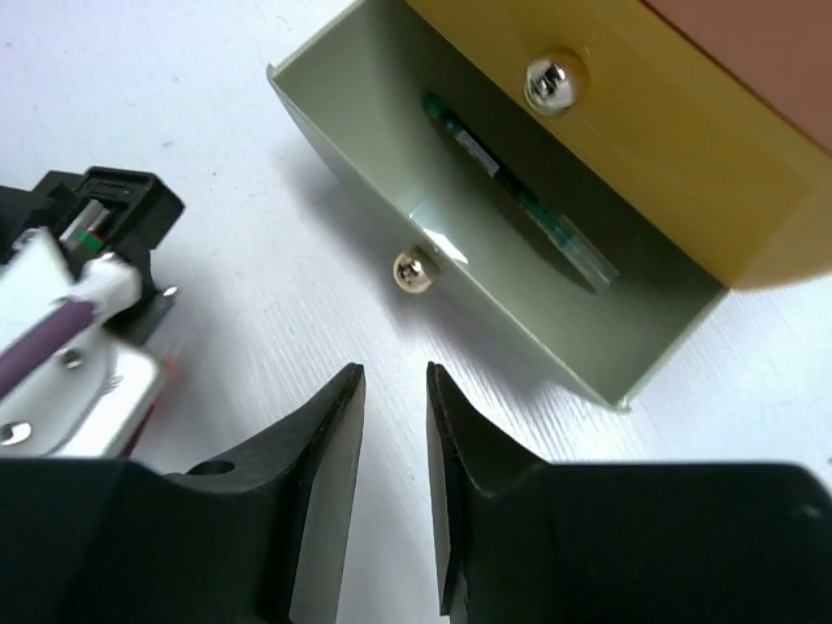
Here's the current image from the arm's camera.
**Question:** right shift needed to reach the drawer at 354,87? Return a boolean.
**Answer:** false

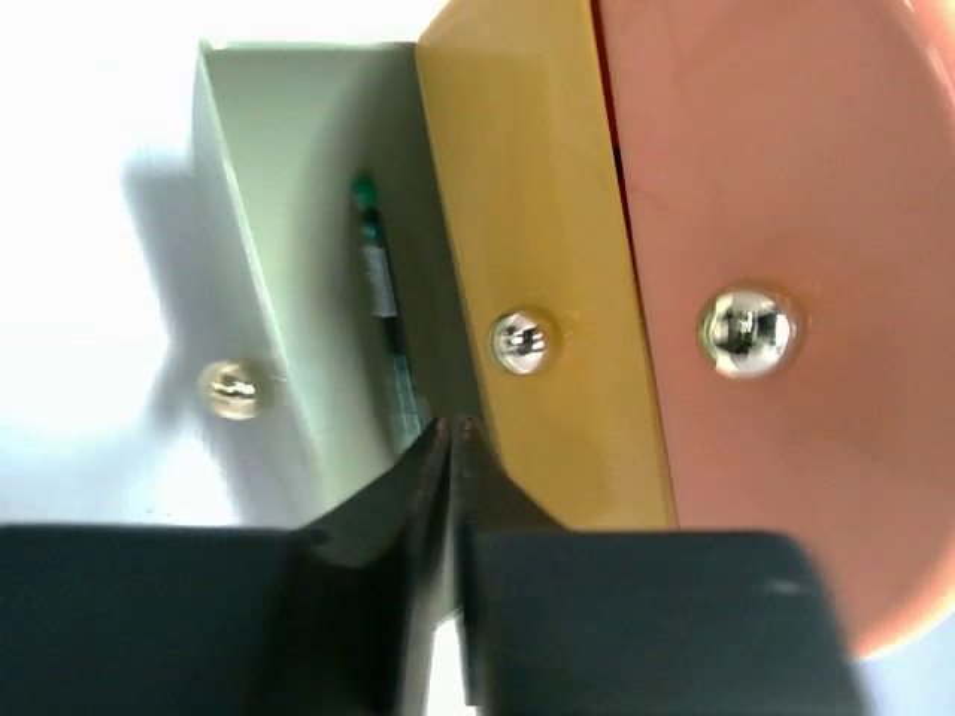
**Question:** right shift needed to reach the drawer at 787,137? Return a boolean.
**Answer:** true

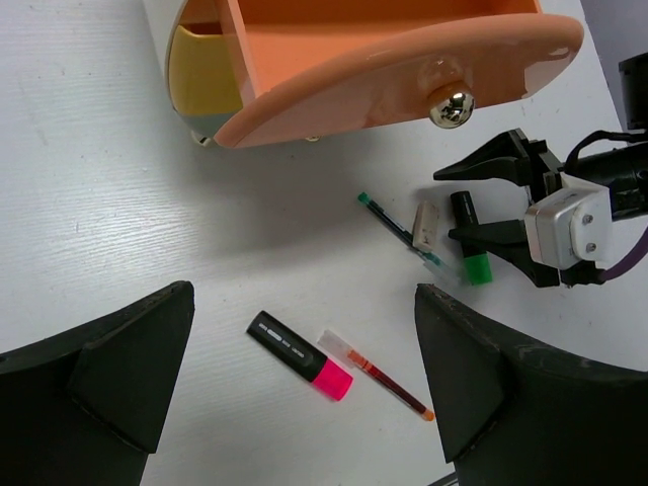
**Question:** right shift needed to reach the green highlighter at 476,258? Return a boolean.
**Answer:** true

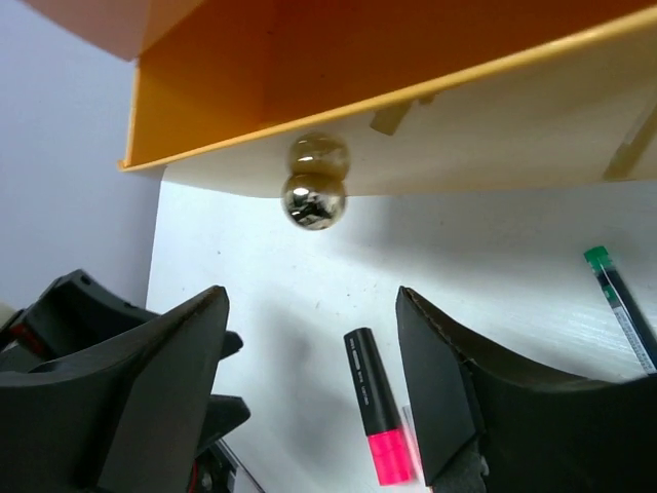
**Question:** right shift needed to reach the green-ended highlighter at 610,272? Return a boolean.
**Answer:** true

